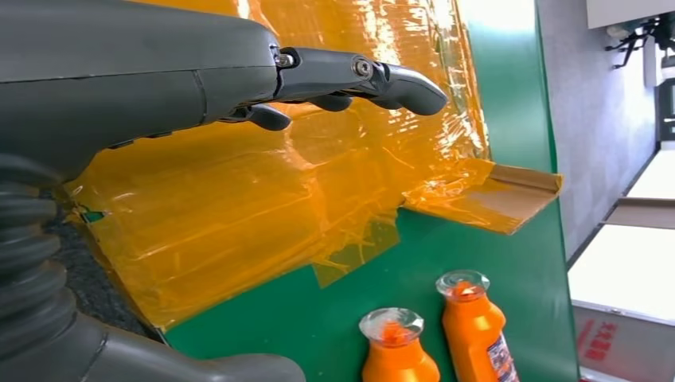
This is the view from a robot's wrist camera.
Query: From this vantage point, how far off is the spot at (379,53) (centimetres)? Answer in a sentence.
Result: The depth of the spot at (379,53) is 34.8 centimetres.
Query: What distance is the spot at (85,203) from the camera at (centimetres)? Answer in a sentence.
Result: The z-distance from the camera to the spot at (85,203) is 19.9 centimetres.
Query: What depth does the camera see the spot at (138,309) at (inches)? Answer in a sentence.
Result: The estimated depth of the spot at (138,309) from the camera is 8.5 inches.
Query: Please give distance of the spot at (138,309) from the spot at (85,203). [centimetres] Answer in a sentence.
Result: As the crow flies, the spot at (138,309) to the spot at (85,203) is 7.4 centimetres.
